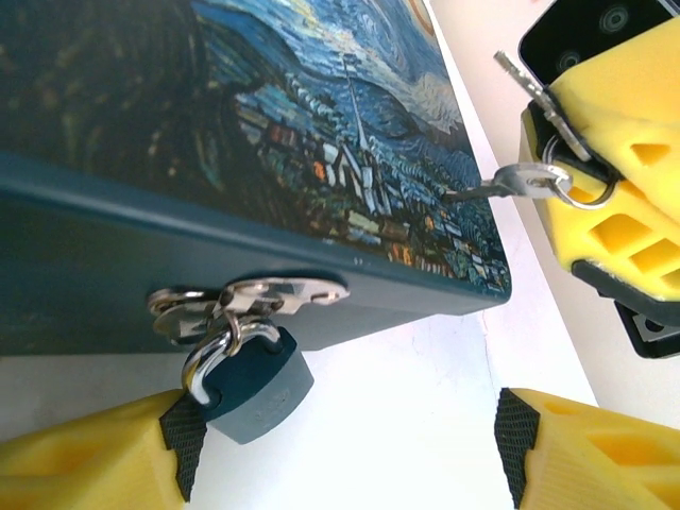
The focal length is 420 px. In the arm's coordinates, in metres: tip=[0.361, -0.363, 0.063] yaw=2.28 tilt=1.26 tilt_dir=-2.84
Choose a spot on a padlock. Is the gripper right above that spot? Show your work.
Padlock: at (252, 378)
Where the gripper would land: (225, 437)
Offset right in the image ≈ -0.023 m, after correcting for the viewing angle (in raw pixels, the point is right of the landing spot)
Offset up in the image ≈ 0.003 m
Image right, in the arm's axes = (cos(yaw), sin(yaw)) = (cos(2.28), sin(2.28)) = (-0.651, 0.759)
Image up, in the arm's axes = (-sin(yaw), cos(yaw)) = (-0.759, -0.651)
Move = offset right × image right + offset up × image up = -0.023 × (-0.651, 0.759) + 0.003 × (-0.759, -0.651) = (0.013, -0.019) m
New position = tip + move = (0.361, -0.363) + (0.013, -0.019) = (0.374, -0.382) m
Length of the move = √(0.013² + (-0.019)²) = 0.023 m
Lined up (within 0.02 m)? 0.023 ≥ 0.02, so no
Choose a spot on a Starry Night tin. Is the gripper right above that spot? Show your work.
Starry Night tin: at (214, 128)
Where the gripper would land: (225, 437)
Offset right in the image ≈ -0.060 m
Offset up in the image ≈ 0.015 m
Image right, in the arm's axes = (cos(yaw), sin(yaw)) = (cos(2.28), sin(2.28)) = (-0.651, 0.759)
Image up, in the arm's axes = (-sin(yaw), cos(yaw)) = (-0.759, -0.651)
Move = offset right × image right + offset up × image up = -0.060 × (-0.651, 0.759) + 0.015 × (-0.759, -0.651) = (0.028, -0.055) m
New position = tip + move = (0.361, -0.363) + (0.028, -0.055) = (0.389, -0.418) m
Length of the move = √(0.028² + (-0.055)²) = 0.062 m
Lined up (within 0.02 m)? 0.062 ≥ 0.02, so no
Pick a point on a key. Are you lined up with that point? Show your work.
Key: at (499, 188)
Where the gripper would land: (225, 437)
Offset right in the image ≈ -0.004 m
Offset up in the image ≈ 0.037 m
Image right, in the arm's axes = (cos(yaw), sin(yaw)) = (cos(2.28), sin(2.28)) = (-0.651, 0.759)
Image up, in the arm's axes = (-sin(yaw), cos(yaw)) = (-0.759, -0.651)
Move = offset right × image right + offset up × image up = -0.004 × (-0.651, 0.759) + 0.037 × (-0.759, -0.651) = (-0.025, -0.027) m
New position = tip + move = (0.361, -0.363) + (-0.025, -0.027) = (0.336, -0.390) m
Length of the move = √((-0.025)² + (-0.027)²) = 0.037 m
Lined up (within 0.02 m)? 0.037 ≥ 0.02, so no
